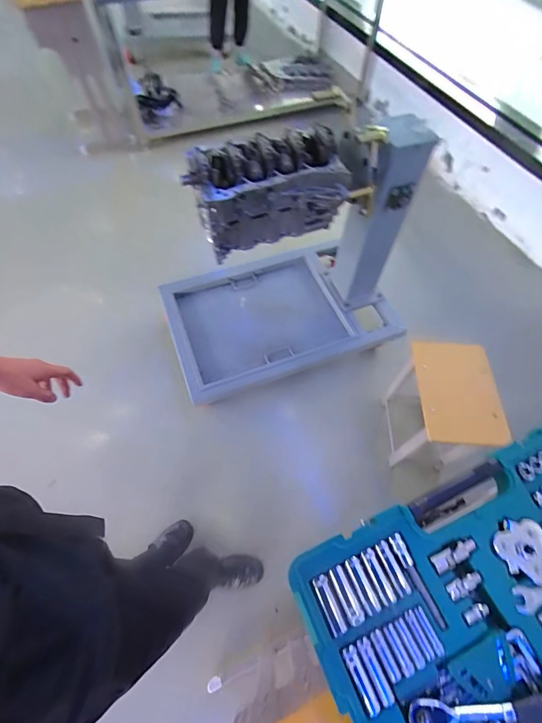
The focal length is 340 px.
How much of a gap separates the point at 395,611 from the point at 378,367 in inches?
42.22

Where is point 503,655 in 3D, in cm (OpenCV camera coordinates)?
(27.9, 35.3, 41.2)

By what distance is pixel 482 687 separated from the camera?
1.299 feet

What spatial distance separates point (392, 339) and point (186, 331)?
0.868m

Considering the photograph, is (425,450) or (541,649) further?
(425,450)

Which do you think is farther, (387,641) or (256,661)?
(256,661)

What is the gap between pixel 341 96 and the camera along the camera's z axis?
3.221 feet

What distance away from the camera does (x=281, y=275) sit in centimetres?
159.3

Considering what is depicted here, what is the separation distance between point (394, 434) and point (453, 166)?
1731mm

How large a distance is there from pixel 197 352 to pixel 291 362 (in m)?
0.404

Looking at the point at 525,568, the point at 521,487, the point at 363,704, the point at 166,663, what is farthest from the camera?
the point at 166,663

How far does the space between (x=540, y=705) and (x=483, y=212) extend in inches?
85.01

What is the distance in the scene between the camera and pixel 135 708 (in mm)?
922

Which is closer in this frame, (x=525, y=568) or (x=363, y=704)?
(x=363, y=704)

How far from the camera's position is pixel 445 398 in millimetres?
1052

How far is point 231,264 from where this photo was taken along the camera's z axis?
1.570 meters

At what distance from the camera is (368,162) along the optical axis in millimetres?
920

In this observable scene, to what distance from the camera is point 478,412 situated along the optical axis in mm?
1008

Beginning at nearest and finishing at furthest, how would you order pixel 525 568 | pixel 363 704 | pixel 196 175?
pixel 363 704 → pixel 525 568 → pixel 196 175

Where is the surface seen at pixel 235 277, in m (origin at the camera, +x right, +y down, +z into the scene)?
(-0.164, -0.386, 1.572)

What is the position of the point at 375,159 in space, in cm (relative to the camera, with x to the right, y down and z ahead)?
(27.5, -53.0, 90.1)

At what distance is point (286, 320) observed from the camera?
1.584m

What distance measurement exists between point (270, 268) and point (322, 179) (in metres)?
0.687
